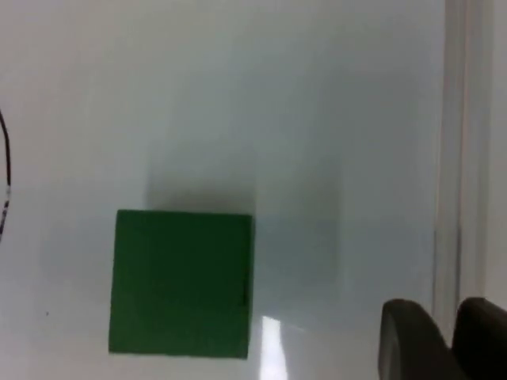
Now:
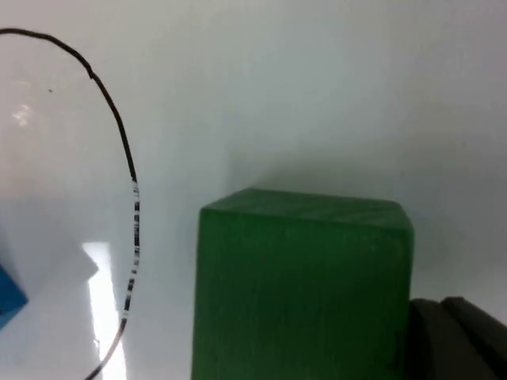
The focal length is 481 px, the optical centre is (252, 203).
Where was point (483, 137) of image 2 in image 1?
[254, 191]
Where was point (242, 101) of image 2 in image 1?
[101, 139]
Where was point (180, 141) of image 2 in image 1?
[48, 160]
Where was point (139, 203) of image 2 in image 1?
[6, 202]
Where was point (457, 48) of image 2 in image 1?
[245, 132]
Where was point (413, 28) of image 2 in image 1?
[220, 114]
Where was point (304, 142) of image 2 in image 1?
[140, 175]
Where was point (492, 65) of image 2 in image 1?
[264, 146]
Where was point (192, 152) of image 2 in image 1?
[57, 169]
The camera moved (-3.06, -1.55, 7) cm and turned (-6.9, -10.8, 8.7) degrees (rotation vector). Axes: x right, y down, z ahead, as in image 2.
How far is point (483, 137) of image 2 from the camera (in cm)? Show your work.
Match in image 1: (254, 191)
Lens distortion: small
With the camera's turn undone = (254, 191) rotated by (6.9, 10.8, -8.7) degrees = (340, 125)
Shift in x = 340 - 483 = -143 px
Pixels from centre = 340 - 252 = 88 px
Depth = (focal length × move right - pixels from centre × move ahead) / shift = (481 × (-3.06) - 88 × 7) / (-143) = (-1471.86 - 616) / (-143) = -2087.86 / (-143) = 14.6 cm
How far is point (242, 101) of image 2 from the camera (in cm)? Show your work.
Match in image 1: (101, 139)
Lens distortion: small
With the camera's turn undone = (101, 139) rotated by (6.9, 10.8, -8.7) degrees = (182, 99)
Shift in x = 182 - 242 = -60 px
Pixels from centre = 182 - 252 = -70 px
Depth = (focal length × move right - pixels from centre × move ahead) / shift = (481 × (-3.06) - (-70) × 7) / (-60) = (-1471.86 - (-490)) / (-60) = -981.86 / (-60) = 16.4 cm
